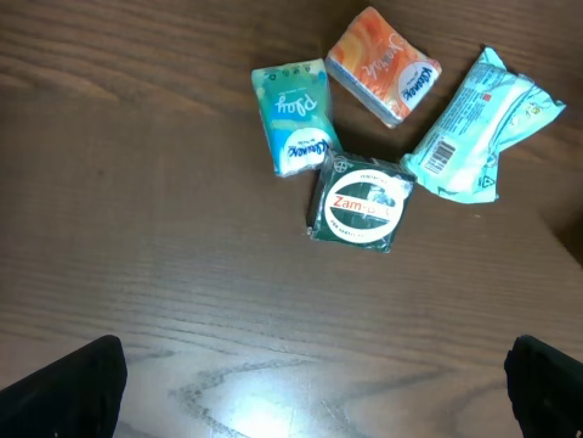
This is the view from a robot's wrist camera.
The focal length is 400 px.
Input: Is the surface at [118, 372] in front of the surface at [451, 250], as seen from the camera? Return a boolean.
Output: true
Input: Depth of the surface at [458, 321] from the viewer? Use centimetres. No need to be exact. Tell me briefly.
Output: It's about 32 cm away.
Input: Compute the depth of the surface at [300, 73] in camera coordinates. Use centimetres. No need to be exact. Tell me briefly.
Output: About 27 cm.
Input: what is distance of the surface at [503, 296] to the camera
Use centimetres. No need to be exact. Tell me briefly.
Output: Somewhere near 32 cm.
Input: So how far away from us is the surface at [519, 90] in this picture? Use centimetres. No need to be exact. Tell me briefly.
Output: It's 28 cm away.
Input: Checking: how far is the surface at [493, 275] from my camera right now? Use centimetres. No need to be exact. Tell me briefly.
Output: It's 32 cm away.
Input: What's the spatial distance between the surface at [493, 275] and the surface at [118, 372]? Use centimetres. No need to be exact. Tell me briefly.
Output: I get 31 cm.
